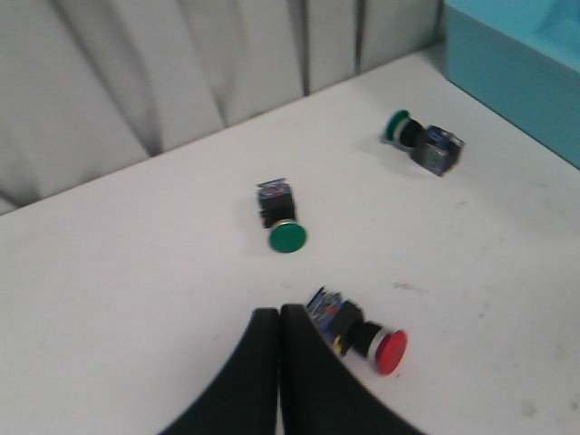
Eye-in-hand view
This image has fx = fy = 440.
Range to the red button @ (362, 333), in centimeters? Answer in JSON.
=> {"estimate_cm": 31.1}
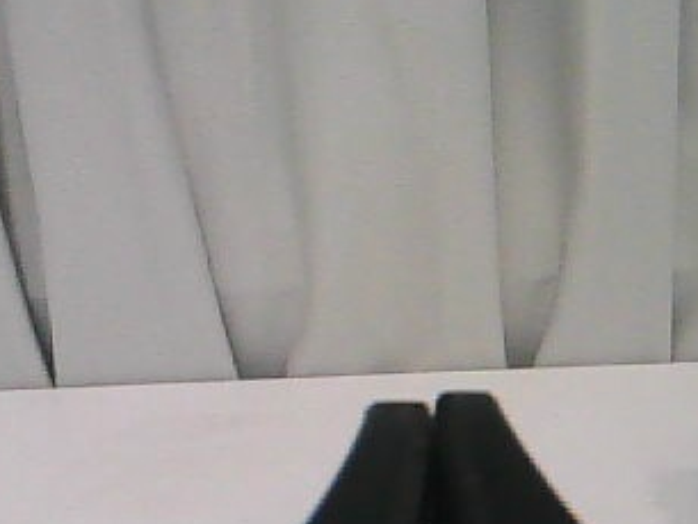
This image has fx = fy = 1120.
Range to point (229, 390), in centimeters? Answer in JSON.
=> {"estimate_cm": 71.3}
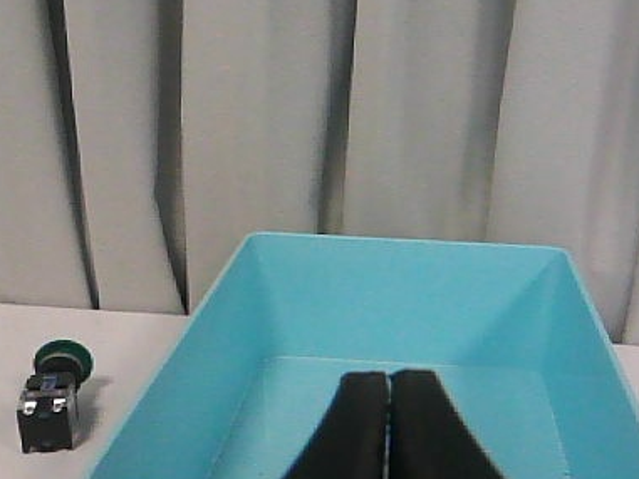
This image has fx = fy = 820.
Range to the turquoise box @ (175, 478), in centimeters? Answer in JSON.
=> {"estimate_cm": 44.6}
